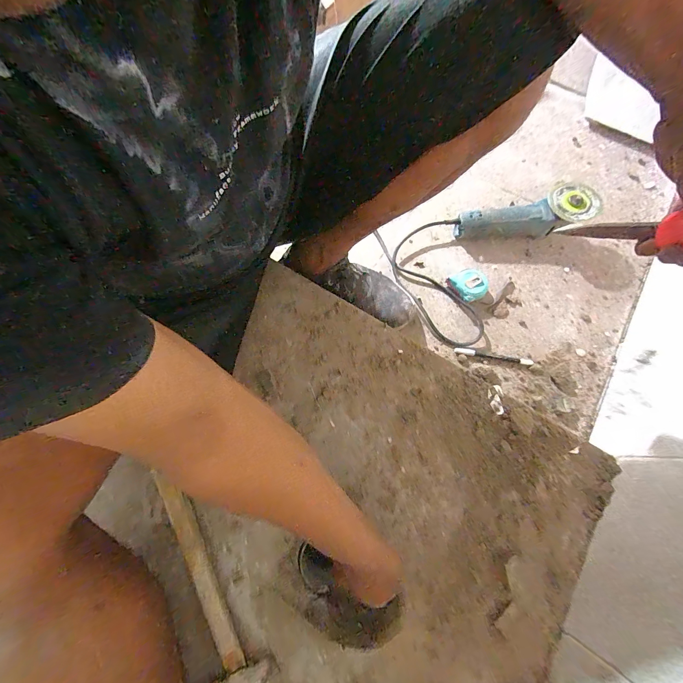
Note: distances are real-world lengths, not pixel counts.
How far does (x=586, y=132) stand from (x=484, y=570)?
1014mm

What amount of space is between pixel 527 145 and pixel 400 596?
1004 mm

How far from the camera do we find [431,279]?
2.234 ft

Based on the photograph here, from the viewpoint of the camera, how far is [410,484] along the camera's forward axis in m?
0.464

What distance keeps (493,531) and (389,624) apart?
0.608ft

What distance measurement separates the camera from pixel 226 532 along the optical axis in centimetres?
43.7

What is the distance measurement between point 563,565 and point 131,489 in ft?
2.023

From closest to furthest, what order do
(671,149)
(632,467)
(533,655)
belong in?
(671,149) < (533,655) < (632,467)

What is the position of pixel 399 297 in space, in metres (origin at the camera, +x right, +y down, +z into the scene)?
(0.113, -0.086, 0.622)

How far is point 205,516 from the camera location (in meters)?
0.442

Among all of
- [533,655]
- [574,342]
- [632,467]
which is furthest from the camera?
[574,342]

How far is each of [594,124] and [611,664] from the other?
3.514ft

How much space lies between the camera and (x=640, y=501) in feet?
1.382

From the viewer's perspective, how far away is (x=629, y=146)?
2.556 feet

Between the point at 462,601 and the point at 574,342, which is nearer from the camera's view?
the point at 462,601

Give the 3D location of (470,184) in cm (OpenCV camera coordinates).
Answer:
(31.2, -37.9, 76.4)

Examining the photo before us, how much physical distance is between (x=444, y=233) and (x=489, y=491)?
529 millimetres

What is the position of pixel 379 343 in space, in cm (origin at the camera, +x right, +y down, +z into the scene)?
(6.4, 0.4, 53.5)

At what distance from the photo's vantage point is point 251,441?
299mm

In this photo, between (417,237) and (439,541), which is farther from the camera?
(417,237)

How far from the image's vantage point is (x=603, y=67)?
744 millimetres

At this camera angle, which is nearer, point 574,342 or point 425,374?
point 425,374

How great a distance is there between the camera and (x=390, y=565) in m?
0.428
